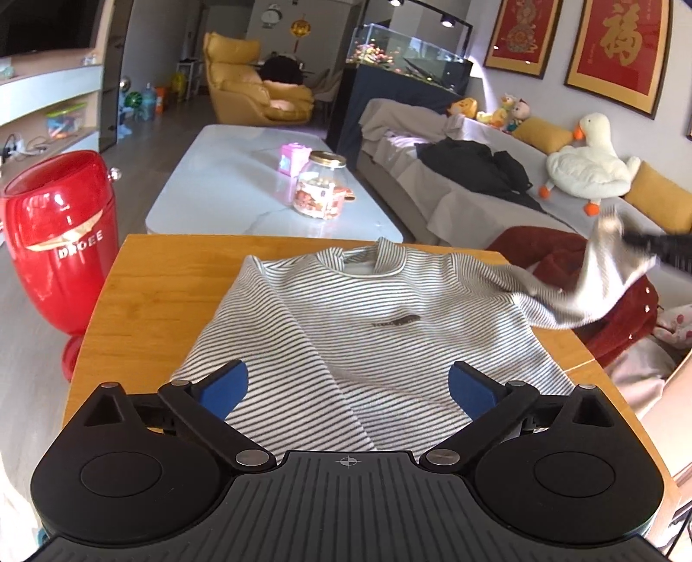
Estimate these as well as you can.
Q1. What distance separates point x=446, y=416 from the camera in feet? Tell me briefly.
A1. The depth of point x=446, y=416 is 0.7 feet.

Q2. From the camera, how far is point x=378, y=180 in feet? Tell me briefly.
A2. Point x=378, y=180 appears at a camera distance of 6.6 feet.

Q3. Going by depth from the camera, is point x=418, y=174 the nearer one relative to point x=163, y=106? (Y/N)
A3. Y

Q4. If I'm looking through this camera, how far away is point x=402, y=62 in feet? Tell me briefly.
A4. Looking through the camera, point x=402, y=62 is about 6.8 feet away.

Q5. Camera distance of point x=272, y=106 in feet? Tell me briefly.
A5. From where the picture was taken, point x=272, y=106 is about 6.2 feet away.

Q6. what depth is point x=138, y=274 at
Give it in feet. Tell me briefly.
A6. From the viewpoint of this photo, point x=138, y=274 is 0.9 feet away.

